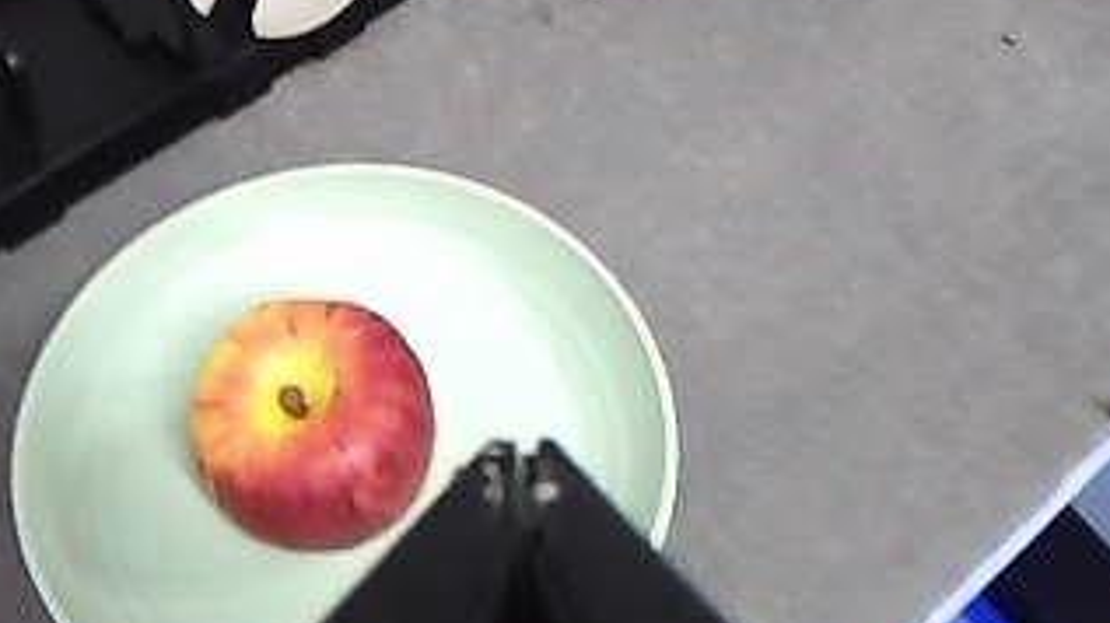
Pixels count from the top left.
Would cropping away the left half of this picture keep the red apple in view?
No.
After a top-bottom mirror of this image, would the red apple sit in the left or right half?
Left.
